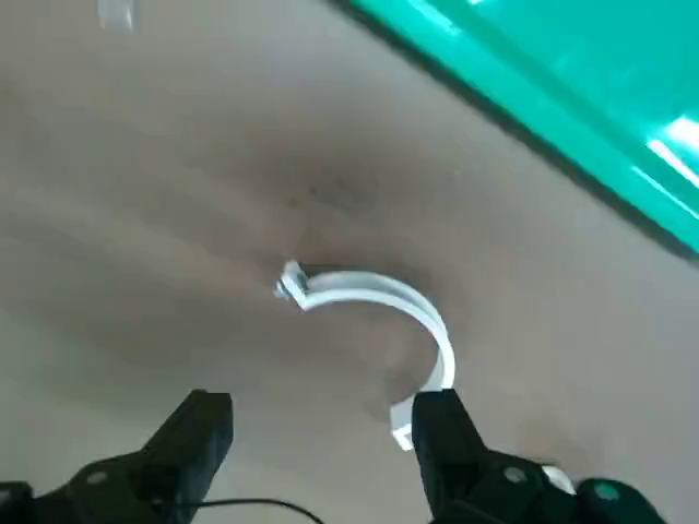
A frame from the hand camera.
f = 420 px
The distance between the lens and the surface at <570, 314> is 250 millimeters.
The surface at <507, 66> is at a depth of 168 millimeters.
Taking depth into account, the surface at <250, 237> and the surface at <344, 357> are 96 millimeters apart.
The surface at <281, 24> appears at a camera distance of 182 millimeters.
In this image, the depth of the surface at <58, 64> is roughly 191 millimeters.
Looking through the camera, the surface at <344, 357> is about 267 millimeters away.
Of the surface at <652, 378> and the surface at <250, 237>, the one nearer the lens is the surface at <250, 237>.
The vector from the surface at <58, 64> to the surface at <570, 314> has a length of 296 millimeters.
